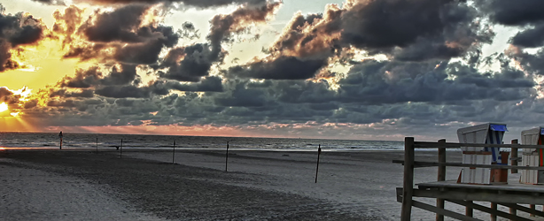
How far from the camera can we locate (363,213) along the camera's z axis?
1830 cm

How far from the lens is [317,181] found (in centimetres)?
2980

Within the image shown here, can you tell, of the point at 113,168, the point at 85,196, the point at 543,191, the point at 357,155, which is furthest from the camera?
the point at 357,155

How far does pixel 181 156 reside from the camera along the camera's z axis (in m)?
55.2

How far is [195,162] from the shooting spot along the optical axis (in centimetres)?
4512

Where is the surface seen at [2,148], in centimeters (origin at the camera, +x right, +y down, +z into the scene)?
(-2947, 415, 6770)

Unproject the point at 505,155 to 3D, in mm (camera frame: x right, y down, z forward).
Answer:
(4640, 884, 12962)

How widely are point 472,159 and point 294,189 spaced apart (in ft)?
44.1

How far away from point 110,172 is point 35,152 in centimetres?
2615

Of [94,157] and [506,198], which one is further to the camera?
[94,157]

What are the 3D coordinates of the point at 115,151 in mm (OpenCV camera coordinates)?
(-15003, 3957, 59987)

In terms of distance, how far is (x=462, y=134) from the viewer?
42.9 feet

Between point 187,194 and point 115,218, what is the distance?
5982 millimetres

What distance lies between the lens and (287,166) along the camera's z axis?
42928 mm

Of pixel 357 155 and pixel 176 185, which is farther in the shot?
pixel 357 155

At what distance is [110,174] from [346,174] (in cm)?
1318

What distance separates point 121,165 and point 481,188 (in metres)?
29.1

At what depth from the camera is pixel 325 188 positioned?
26223 mm

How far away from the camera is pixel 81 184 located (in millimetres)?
25148

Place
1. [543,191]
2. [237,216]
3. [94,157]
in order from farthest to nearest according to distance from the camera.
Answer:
[94,157] > [237,216] > [543,191]

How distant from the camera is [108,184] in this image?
2541 cm

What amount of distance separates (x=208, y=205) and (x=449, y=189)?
30.5ft

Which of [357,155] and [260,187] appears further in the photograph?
[357,155]
